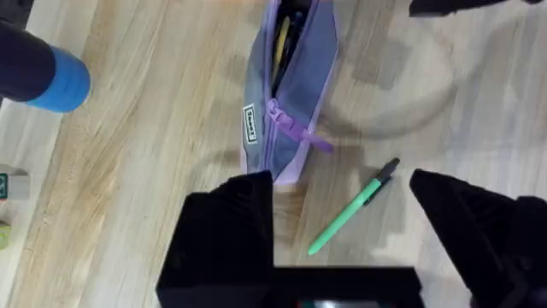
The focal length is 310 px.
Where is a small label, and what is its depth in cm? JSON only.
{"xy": [249, 108], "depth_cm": 31.0}
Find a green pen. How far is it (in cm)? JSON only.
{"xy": [377, 183], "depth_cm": 34.8}
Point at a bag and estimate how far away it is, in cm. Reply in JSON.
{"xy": [295, 47], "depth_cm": 29.1}
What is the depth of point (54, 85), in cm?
34.3
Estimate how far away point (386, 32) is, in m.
0.368
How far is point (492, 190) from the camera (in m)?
0.347
